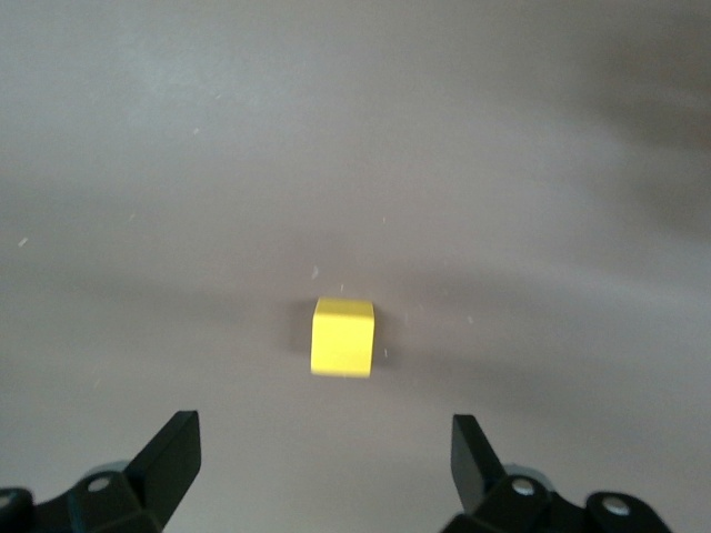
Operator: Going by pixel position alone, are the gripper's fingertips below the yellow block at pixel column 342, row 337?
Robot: Yes.
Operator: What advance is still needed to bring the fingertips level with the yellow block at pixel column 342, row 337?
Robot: Something like 18.5 cm.
